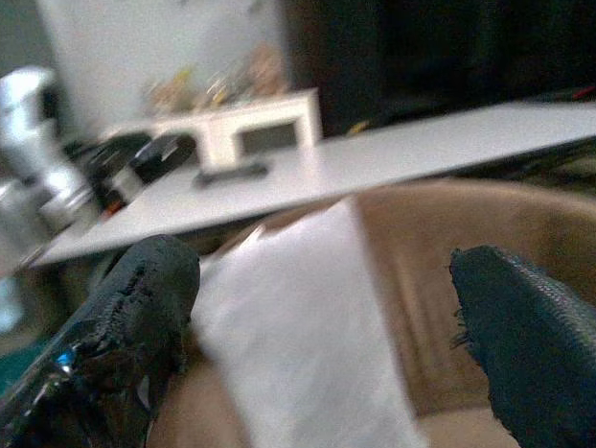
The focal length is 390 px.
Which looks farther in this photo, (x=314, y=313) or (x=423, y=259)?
(x=423, y=259)

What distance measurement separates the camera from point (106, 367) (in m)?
0.06

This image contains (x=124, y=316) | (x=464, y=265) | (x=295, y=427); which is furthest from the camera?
(x=295, y=427)

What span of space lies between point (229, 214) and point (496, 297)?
31.22 inches

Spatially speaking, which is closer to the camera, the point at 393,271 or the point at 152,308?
the point at 152,308

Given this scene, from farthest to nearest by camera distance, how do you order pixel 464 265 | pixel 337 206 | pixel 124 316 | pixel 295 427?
pixel 337 206, pixel 295 427, pixel 464 265, pixel 124 316

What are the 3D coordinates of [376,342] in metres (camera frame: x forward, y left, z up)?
(0.511, -0.101, -0.154)

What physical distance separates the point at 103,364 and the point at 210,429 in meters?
0.50

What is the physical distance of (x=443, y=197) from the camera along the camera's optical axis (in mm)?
720

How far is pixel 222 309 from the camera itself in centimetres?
45.1

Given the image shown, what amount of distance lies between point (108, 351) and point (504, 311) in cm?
7.3

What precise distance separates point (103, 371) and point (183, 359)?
0.075 ft

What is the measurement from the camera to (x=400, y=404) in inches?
20.56

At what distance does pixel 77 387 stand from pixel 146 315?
0.050 feet

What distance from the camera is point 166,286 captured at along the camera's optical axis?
8.0cm

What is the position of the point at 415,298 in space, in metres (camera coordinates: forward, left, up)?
(0.657, -0.196, -0.125)

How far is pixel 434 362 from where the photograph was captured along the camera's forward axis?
0.64 metres

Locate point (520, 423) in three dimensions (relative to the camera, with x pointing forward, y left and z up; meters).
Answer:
(0.076, -0.043, -0.038)

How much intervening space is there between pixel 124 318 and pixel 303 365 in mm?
411

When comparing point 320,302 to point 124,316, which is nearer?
point 124,316

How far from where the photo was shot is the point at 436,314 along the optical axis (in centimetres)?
64.8

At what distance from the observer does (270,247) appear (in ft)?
1.64

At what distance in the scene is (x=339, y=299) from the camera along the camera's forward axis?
0.49 m
